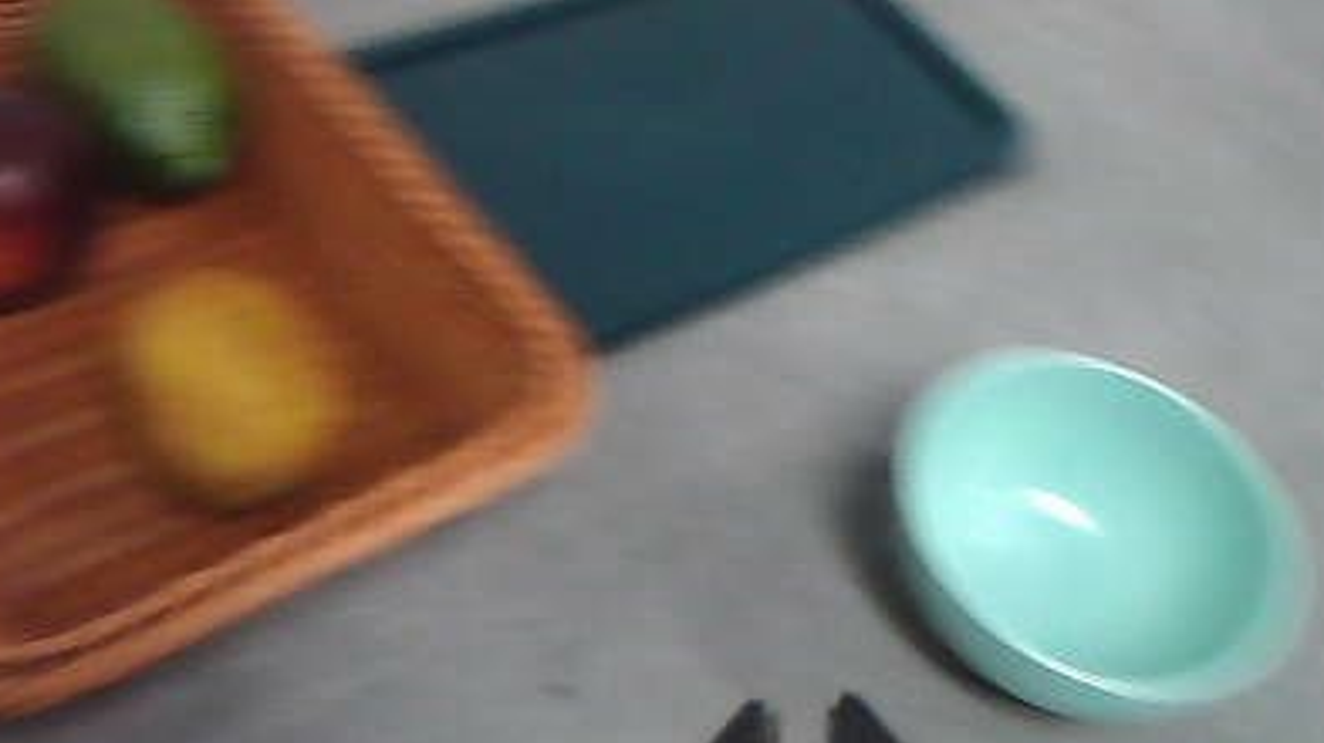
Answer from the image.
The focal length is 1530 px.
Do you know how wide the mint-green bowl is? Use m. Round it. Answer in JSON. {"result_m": 0.12}
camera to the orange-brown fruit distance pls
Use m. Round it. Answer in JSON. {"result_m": 0.42}
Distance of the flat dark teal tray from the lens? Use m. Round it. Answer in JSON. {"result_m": 0.60}
